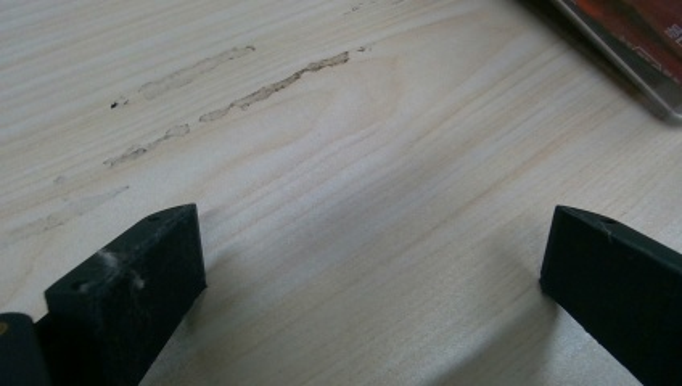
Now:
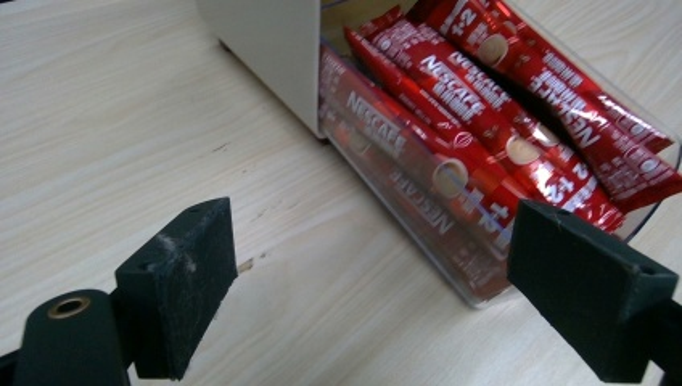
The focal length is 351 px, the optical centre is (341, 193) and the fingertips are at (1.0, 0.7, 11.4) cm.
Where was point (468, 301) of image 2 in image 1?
[669, 116]
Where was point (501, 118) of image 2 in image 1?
out of view
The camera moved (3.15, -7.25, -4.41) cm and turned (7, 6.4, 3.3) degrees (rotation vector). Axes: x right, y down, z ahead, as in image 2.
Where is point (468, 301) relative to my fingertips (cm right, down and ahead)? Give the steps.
Same point in image 1: (669, 116)
Lens distortion: small
Corrected for the turn = (669, 116) rotated by (-7, -6.4, -3.3) degrees = (594, 149)
Shift in y = 149 - 301 = -152 px
Pixels from centre = 149 - 193 = -44 px
Depth = (focal length * move down - pixels from centre * move ahead) / shift = (351 * (-7.25) - (-44) * (-4.41)) / (-152) = (-2544.75 - 194.04) / (-152) = -2738.79 / (-152) = 18.0 cm
Right of the camera = (x - centre x) * depth / focal length = (468 - 341) * 18.0 / 351 = 6.5 cm
Down from the camera = (y - centre y) * depth / focal length = (301 - 193) * 18.0 / 351 = 5.5 cm
From the fingertips = (right, down, depth) - fingertips = (6.5, 5.5, 18.0) - (1.0, 0.7, 11.4) = (5.5, 4.8, 6.6) cm
Would closing now pinch that exact spot? no
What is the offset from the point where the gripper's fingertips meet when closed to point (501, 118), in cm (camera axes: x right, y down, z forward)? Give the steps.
Same point in image 1: out of view, so can't triangulate
Estimated depth: about 16.2 cm
Right of the camera = (x - centre x) * depth / focal length = (501 - 341) * 16.2 / 351 = 7.4 cm
Down from the camera = (y - centre y) * depth / focal length = (118 - 193) * 16.2 / 351 = -3.5 cm
From the fingertips = (right, down, depth) - fingertips = (7.4, -3.5, 16.2) - (1.0, 0.7, 11.4) = (6.4, -4.2, 4.8) cm
Would closing now pinch that exact spot? no
